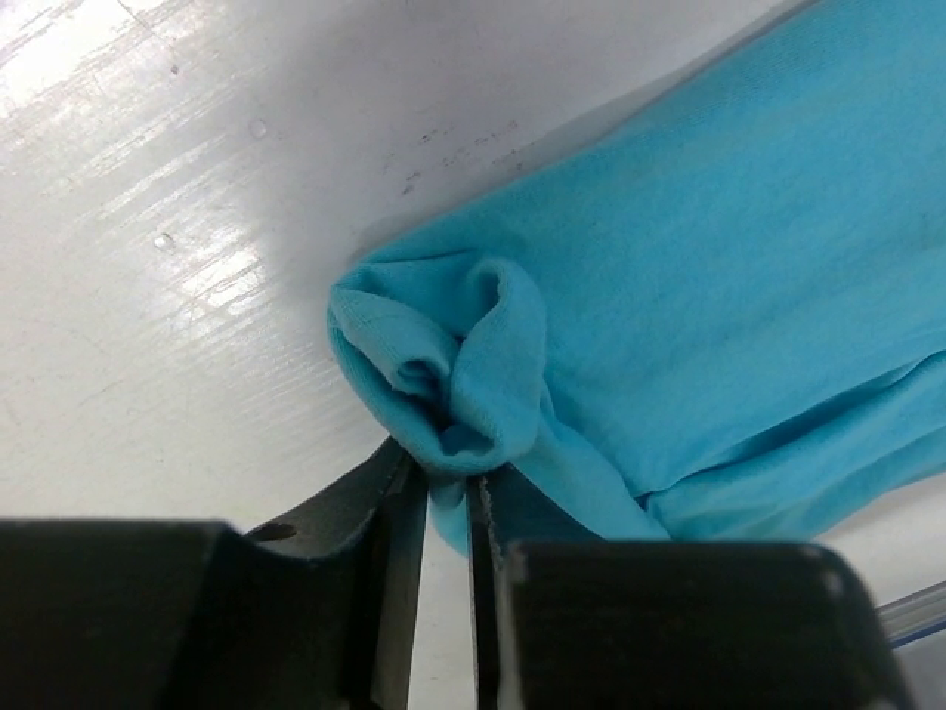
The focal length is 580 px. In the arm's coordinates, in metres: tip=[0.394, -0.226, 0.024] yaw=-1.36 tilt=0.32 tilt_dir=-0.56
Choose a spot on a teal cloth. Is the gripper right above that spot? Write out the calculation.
Teal cloth: at (688, 324)
Spot straight below the gripper: (440, 400)
Gap right in the picture ≈ 0.067 m
Gap up in the picture ≈ 0.018 m
Picture right, in the arm's axes = (cos(yaw), sin(yaw)) = (cos(-1.36), sin(-1.36)) = (0.209, -0.978)
Picture up, in the arm's axes = (-sin(yaw), cos(yaw)) = (0.978, 0.209)
Move = gap right × picture right + gap up × picture up = 0.067 × (0.209, -0.978) + 0.018 × (0.978, 0.209) = (0.032, -0.062) m
New position = tip + move = (0.394, -0.226) + (0.032, -0.062) = (0.426, -0.288) m
Distance to move = √(0.032² + (-0.062)²) = 0.070 m
Lined up (within 0.02 m)? 0.070 ≥ 0.02, so no
